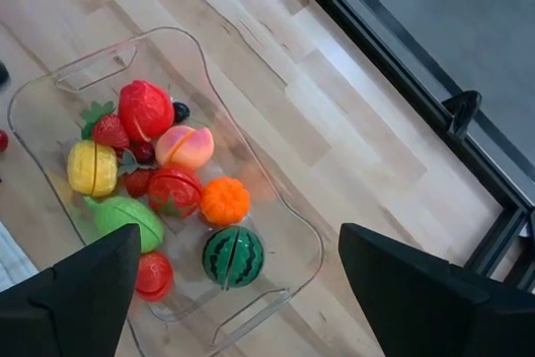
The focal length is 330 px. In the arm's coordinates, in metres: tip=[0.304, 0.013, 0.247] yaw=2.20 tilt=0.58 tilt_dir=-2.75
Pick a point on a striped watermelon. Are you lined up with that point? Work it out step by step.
Striped watermelon: pixel (232, 257)
Where the gripper would land: (192, 247)
Offset right in the picture: about 0.032 m
Offset up in the picture: about -0.009 m
Picture right, in the arm's axes = (cos(yaw), sin(yaw)) = (cos(2.20), sin(2.20)) = (-0.589, 0.808)
Picture up, in the arm's axes = (-sin(yaw), cos(yaw)) = (-0.808, -0.589)
Move = offset right * picture right + offset up * picture up = 0.032 * (-0.589, 0.808) + (-0.009) * (-0.808, -0.589) = (-0.012, 0.031) m
Goal = tip + move = (0.304, 0.013) + (-0.012, 0.031) = (0.292, 0.044) m
Length of the move = sqrt((-0.012)^2 + 0.031^2) = 0.033 m
Lined up (within 0.02 m)? 0.033 >= 0.02, so no
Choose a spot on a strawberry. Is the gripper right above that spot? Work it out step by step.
Strawberry: pixel (103, 130)
Where the gripper would land: (192, 247)
Offset right in the picture: about -0.092 m
Offset up in the picture: about 0.109 m
Picture right, in the arm's axes = (cos(yaw), sin(yaw)) = (cos(2.20), sin(2.20)) = (-0.589, 0.808)
Picture up, in the arm's axes = (-sin(yaw), cos(yaw)) = (-0.808, -0.589)
Move = offset right * picture right + offset up * picture up = -0.092 * (-0.589, 0.808) + 0.109 * (-0.808, -0.589) = (-0.034, -0.139) m
Goal = tip + move = (0.304, 0.013) + (-0.034, -0.139) = (0.270, -0.126) m
Length of the move = sqrt((-0.034)^2 + (-0.139)^2) = 0.143 m
Lined up (within 0.02 m)? 0.143 >= 0.02, so no
